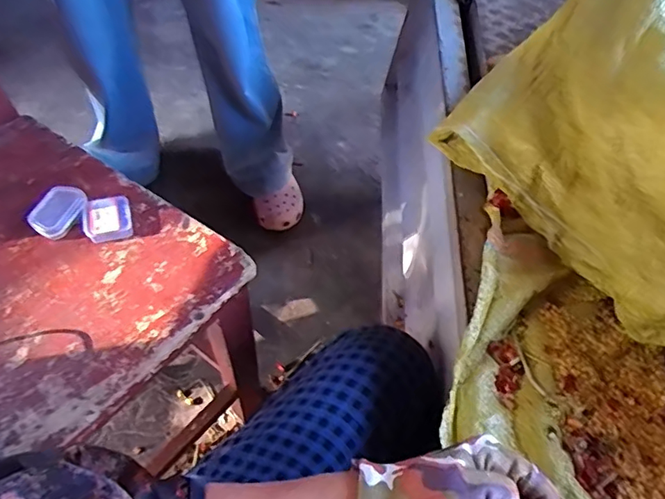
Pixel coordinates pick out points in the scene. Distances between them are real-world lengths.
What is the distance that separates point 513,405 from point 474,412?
3.3cm

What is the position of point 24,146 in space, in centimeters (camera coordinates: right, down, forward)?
(-36.5, -12.2, 62.5)

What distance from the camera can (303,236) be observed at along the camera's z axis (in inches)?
46.59

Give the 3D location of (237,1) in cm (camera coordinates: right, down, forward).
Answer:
(-16.5, -43.3, 91.9)

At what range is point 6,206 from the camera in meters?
0.564

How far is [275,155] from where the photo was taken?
1.179 meters

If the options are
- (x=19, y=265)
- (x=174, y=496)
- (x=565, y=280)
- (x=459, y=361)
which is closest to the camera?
(x=174, y=496)

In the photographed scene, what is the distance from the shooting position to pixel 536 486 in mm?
296

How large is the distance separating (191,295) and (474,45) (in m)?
0.484

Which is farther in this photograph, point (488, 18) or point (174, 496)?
point (488, 18)

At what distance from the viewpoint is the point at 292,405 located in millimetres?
470

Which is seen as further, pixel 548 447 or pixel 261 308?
pixel 261 308

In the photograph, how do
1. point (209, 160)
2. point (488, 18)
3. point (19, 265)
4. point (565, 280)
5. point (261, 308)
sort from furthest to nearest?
point (209, 160) → point (261, 308) → point (488, 18) → point (19, 265) → point (565, 280)

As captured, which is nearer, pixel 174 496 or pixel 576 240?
pixel 174 496

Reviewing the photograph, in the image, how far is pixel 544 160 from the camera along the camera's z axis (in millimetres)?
503

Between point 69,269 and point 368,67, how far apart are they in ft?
4.210

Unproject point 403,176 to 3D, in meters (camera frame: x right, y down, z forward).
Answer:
(0.112, -0.115, 0.833)

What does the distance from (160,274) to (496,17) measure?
0.559 metres

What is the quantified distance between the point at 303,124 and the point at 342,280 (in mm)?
497

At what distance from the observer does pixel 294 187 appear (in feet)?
3.940

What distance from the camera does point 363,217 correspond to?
4.023 ft

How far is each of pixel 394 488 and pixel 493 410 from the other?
0.131m

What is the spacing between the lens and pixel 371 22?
6.223 ft
